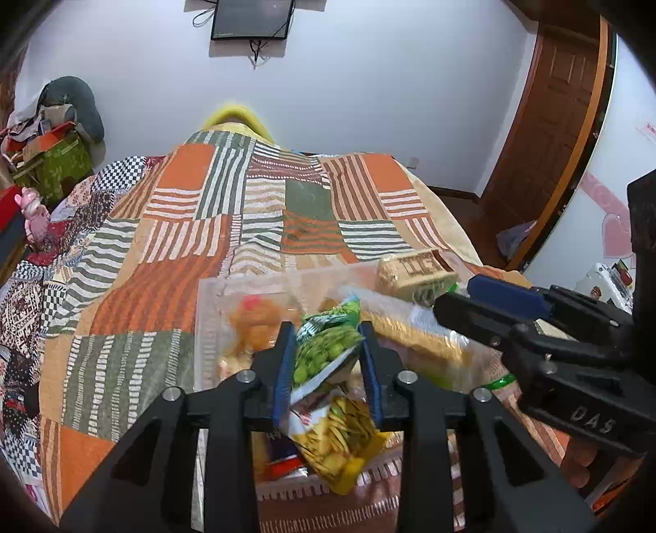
1. Do you see a yellow chip packet anywhere?
yes
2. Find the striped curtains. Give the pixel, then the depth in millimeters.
I can't spot any striped curtains.
3. Where in the image can you see a green pea snack packet?
(x=324, y=353)
